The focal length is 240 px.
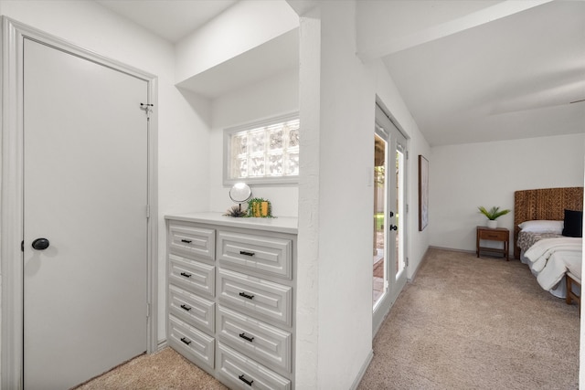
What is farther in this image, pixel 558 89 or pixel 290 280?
pixel 558 89

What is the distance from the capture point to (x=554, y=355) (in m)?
1.81

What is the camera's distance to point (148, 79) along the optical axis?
1900 mm

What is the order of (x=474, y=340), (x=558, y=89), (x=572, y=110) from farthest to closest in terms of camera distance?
1. (x=572, y=110)
2. (x=558, y=89)
3. (x=474, y=340)

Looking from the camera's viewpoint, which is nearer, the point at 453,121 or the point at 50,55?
the point at 50,55

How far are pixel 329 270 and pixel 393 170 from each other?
65.5 inches

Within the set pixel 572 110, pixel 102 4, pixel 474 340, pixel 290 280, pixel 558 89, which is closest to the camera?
pixel 290 280

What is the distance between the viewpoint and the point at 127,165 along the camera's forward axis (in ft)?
5.85

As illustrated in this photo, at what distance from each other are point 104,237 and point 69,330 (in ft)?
1.94

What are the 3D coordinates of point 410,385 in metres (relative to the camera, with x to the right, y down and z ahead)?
(0.74, 1.20, 1.54)

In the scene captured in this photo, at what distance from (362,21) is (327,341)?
5.51 feet

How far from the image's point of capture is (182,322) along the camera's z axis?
1.88 metres

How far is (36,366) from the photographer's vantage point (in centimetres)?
142

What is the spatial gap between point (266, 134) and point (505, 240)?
4.83m

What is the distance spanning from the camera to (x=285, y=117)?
1.91m

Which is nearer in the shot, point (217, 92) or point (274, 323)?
point (274, 323)

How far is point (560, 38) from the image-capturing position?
5.58 feet

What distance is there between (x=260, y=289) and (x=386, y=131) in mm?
1773

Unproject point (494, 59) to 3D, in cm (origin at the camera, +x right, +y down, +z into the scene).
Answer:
(164, -110, 200)

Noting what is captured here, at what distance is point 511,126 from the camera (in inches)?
155

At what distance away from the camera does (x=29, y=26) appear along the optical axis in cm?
138

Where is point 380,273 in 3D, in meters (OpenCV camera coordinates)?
(0.83, 0.74, 2.31)

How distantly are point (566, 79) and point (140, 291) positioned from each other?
4167 millimetres
